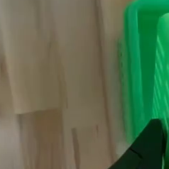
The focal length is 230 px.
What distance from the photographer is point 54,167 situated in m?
0.228

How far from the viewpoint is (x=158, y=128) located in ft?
0.286

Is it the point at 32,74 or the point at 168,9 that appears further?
the point at 32,74

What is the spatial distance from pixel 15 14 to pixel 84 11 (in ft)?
0.186

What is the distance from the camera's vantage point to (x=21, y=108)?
21.7 cm

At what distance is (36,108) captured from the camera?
8.62 inches

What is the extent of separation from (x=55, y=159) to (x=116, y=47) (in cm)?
12.1

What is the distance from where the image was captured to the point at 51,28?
214 millimetres

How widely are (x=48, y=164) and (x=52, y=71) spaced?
0.285ft

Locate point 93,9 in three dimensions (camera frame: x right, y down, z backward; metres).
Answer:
(0.009, -0.070, -0.219)

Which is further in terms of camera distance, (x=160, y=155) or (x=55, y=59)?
(x=55, y=59)

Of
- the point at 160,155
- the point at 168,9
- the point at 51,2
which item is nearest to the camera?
the point at 160,155

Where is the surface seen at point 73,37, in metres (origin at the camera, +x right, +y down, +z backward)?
(-0.009, -0.043, -0.218)

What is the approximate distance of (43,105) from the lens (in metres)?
0.220

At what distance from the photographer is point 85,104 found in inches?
8.95

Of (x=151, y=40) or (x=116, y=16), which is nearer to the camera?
(x=151, y=40)

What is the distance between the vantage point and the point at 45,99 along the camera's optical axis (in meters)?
0.220

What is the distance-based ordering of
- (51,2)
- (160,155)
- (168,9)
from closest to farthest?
(160,155), (168,9), (51,2)

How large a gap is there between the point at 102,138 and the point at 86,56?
0.083 metres

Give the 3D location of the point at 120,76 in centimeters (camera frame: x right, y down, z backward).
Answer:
(3.6, -0.8, -23.0)

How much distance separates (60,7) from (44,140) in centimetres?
12.1

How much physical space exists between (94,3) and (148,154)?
180mm

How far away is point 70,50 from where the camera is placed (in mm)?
219
